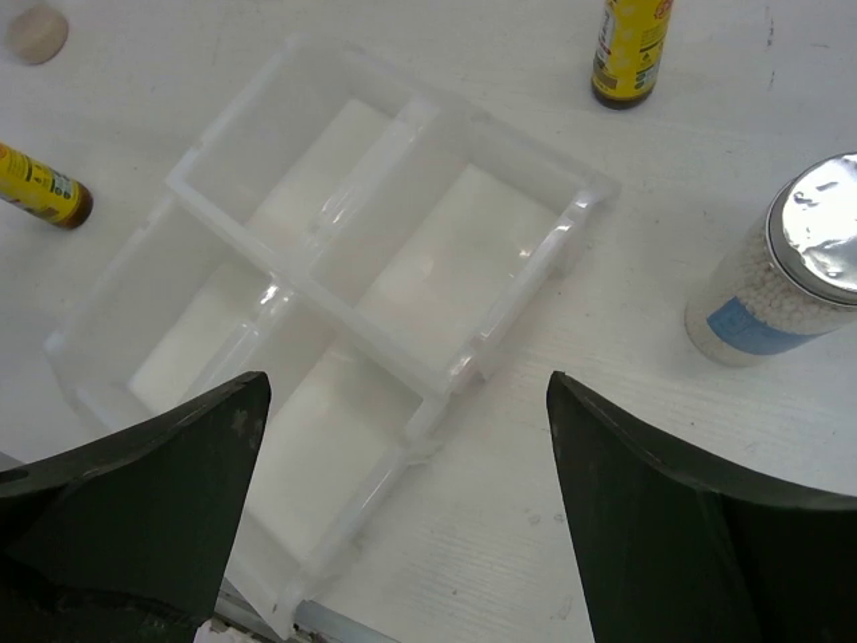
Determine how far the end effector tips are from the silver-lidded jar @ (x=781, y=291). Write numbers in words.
one hundred sixty-eight millimetres
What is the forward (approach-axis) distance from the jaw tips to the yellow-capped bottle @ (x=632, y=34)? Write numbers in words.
two hundred fifty-four millimetres
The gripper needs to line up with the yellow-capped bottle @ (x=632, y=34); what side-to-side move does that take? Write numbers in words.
right by one hundred twenty-seven millimetres
